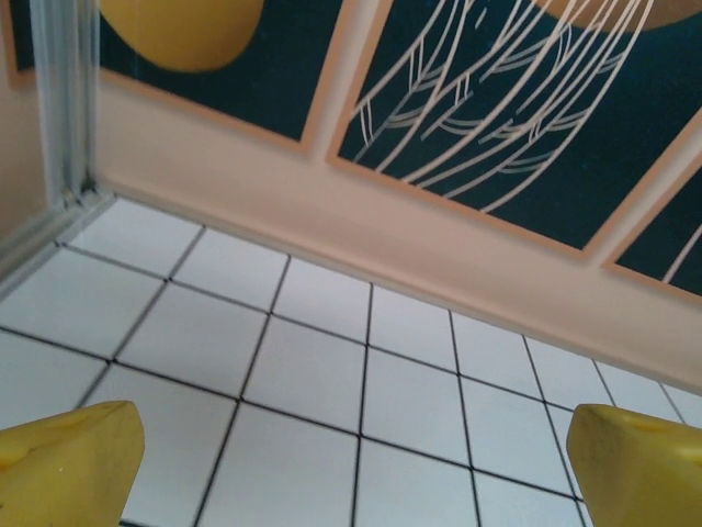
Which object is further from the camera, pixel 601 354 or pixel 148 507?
pixel 601 354

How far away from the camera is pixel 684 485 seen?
0.063 meters

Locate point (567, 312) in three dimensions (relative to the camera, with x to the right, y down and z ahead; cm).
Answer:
(28.2, 6.0, 55.7)

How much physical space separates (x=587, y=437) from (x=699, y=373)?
67.2cm

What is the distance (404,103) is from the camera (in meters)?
0.435

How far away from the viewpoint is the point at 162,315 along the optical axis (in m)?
0.374

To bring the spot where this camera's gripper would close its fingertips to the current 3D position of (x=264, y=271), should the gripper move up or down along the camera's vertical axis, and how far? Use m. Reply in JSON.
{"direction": "up", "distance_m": 0.028}

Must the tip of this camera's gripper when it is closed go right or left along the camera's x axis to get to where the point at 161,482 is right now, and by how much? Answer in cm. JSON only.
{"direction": "left", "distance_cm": 12.1}

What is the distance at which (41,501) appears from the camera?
0.215ft

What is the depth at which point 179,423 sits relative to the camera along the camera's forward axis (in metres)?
0.307

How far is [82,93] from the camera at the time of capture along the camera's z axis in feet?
1.421

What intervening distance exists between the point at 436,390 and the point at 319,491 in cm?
15.8

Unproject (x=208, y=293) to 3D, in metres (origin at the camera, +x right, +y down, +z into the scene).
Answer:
(-0.133, 0.026, 0.412)

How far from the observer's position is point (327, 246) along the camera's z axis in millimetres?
532

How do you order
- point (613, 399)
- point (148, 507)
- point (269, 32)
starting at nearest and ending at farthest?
1. point (148, 507)
2. point (269, 32)
3. point (613, 399)

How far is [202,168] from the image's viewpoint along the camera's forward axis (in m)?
0.493

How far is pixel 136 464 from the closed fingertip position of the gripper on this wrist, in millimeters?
49

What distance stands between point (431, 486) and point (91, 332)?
0.292 metres

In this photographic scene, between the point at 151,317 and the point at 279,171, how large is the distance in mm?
211

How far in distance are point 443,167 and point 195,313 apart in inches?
11.54

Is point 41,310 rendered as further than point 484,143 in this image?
No

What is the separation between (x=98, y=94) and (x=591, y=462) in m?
0.530

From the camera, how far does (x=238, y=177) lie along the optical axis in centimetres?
49.5

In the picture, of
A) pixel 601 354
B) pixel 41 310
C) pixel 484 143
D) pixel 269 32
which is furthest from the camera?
pixel 601 354

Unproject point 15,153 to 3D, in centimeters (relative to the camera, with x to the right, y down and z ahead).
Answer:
(-31.0, -10.5, 40.0)

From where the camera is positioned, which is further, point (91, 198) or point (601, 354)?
point (601, 354)

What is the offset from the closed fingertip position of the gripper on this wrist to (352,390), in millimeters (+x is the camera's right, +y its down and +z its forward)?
(2, 75, 288)
